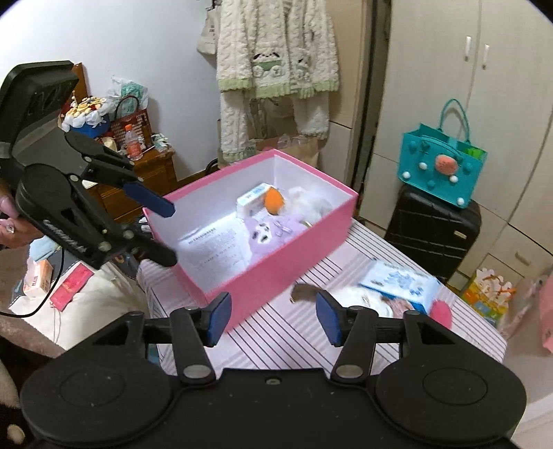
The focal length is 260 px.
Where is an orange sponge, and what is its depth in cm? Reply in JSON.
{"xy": [273, 200], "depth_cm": 49.5}
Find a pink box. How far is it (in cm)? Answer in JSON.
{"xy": [276, 272], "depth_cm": 33.8}
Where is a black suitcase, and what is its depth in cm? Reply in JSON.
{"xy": [431, 231], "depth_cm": 81.8}
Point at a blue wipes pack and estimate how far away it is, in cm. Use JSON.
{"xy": [397, 280], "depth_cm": 36.6}
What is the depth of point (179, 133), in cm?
140.3
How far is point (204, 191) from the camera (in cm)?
43.4
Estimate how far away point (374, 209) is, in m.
1.21
